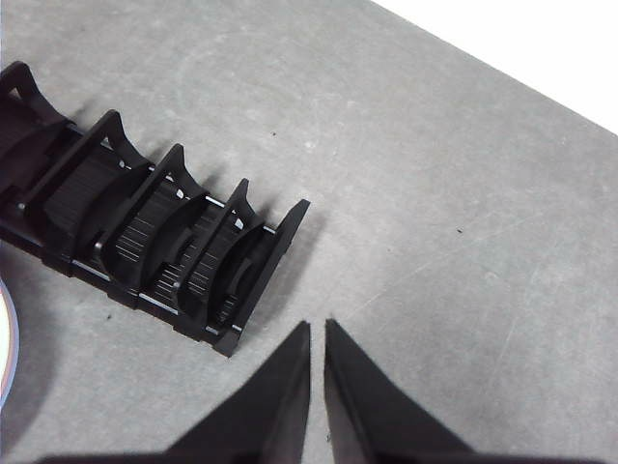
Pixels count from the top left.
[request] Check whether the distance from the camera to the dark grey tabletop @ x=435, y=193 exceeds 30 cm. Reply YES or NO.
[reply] YES
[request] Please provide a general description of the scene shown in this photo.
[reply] A black rack with several upright, curved dividers rests on a plain grey surface. Part of a pale, round-edged object is visible at the left edge, and the dark fingers of a gripper extend into view from the bottom. The area beyond the surface at the upper right is white.
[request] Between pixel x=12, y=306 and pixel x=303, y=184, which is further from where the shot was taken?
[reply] pixel x=303, y=184
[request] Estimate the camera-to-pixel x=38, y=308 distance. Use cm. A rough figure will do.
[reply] 33 cm
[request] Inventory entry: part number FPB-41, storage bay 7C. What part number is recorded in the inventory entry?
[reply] FPB-41
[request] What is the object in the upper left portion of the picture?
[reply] A black rack with upright dividers
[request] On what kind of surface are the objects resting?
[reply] The objects are resting on a flat grey surface with small specks and faint marks.
